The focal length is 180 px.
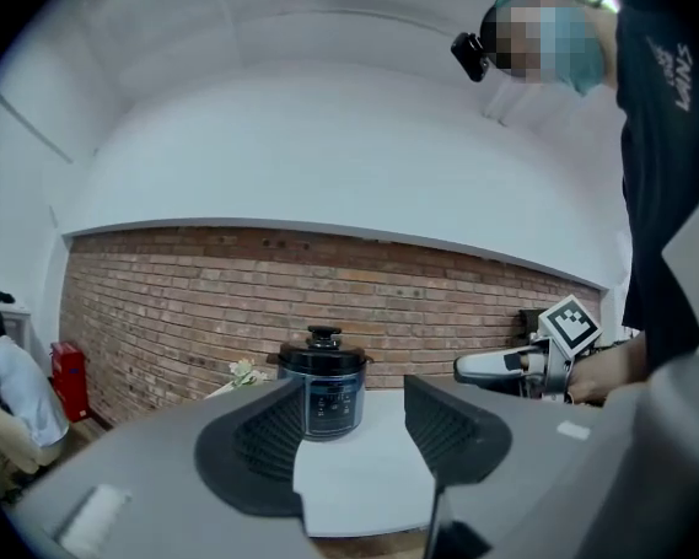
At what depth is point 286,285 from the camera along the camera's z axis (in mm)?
801

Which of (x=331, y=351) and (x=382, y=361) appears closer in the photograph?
(x=331, y=351)

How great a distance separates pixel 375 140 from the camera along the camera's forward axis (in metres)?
0.841

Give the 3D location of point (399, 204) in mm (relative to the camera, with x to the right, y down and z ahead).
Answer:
(219, -333, 770)

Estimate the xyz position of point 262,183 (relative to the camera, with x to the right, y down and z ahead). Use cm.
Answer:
(-39.0, -42.8, 74.0)

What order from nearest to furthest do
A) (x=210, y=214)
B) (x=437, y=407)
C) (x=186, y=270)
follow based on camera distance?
(x=437, y=407) → (x=210, y=214) → (x=186, y=270)

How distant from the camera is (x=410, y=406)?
0.085 m

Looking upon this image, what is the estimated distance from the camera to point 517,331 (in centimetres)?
84.7

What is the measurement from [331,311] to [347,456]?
547 mm

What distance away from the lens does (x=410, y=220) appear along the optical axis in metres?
0.759

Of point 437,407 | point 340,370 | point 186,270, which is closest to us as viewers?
point 437,407

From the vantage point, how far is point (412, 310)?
0.824 meters

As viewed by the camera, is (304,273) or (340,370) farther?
(304,273)

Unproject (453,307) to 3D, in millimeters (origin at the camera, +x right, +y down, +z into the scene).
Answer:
(523, 140, 843)

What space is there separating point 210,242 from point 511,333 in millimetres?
1724

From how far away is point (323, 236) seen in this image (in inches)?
33.97

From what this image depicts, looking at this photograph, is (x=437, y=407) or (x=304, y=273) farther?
(x=304, y=273)

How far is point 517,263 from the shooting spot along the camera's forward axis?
2.823 feet

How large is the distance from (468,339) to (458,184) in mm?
816

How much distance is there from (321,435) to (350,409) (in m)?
0.091

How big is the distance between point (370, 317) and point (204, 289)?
31.31 inches

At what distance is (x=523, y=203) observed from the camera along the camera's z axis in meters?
0.877

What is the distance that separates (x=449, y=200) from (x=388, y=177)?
0.316m
